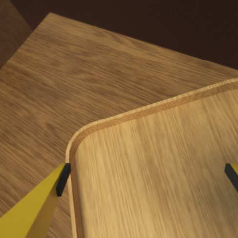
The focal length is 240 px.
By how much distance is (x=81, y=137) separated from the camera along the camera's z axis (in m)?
0.290

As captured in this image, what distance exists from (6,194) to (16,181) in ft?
0.061

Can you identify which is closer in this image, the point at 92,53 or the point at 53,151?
the point at 53,151

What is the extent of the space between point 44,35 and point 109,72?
154mm

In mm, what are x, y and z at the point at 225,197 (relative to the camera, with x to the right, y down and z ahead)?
(102, 75, 228)

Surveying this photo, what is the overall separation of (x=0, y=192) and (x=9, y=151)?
0.176 feet

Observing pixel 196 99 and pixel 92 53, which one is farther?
pixel 92 53

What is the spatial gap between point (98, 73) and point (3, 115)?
6.03 inches

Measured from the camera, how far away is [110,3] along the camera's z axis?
143.0 centimetres

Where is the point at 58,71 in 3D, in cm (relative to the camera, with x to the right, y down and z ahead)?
(-9.2, -7.3, 36.2)

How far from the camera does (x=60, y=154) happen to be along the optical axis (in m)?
0.299

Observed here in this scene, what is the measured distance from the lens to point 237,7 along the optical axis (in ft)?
3.839

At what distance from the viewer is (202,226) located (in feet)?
0.732

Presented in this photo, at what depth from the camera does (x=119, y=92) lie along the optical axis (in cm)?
31.7

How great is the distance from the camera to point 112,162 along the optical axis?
0.897ft

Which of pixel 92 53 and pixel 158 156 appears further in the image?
pixel 92 53

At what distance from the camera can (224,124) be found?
259mm

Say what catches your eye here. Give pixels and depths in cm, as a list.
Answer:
- tray (184,163): 25.2 cm
